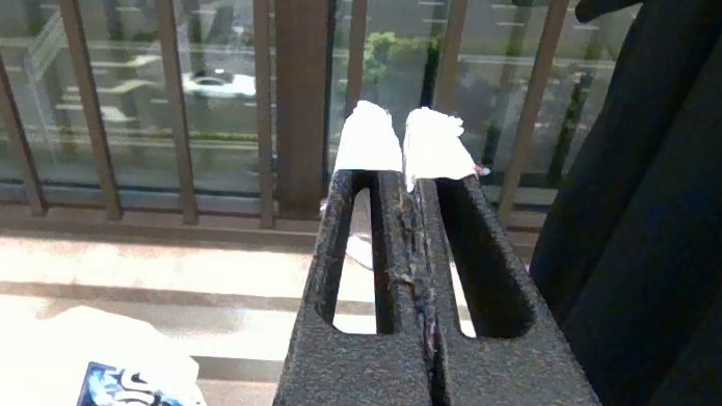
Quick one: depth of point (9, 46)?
Approximately 0.923m.
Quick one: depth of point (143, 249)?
Approximately 1.148m.
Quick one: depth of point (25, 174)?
Approximately 1.071m.
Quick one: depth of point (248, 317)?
Approximately 1.192m.
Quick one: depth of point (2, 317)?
Approximately 1.203m.
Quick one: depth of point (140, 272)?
Approximately 1.119m.
